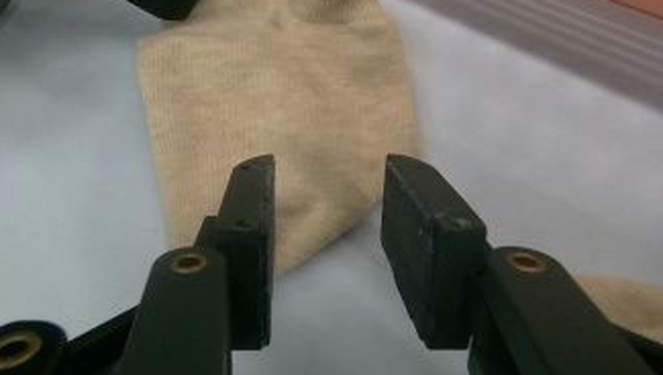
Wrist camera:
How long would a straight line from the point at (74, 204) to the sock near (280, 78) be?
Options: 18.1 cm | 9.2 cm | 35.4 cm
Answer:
9.2 cm
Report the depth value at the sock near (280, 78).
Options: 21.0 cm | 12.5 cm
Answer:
12.5 cm
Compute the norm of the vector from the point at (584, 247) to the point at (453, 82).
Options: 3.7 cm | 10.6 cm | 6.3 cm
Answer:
6.3 cm
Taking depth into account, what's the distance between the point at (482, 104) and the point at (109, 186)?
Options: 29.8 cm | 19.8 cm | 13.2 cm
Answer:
13.2 cm
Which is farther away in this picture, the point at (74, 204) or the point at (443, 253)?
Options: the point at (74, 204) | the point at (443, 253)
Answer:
the point at (74, 204)
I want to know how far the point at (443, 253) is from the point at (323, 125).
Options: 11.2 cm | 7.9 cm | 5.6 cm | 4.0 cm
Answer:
5.6 cm
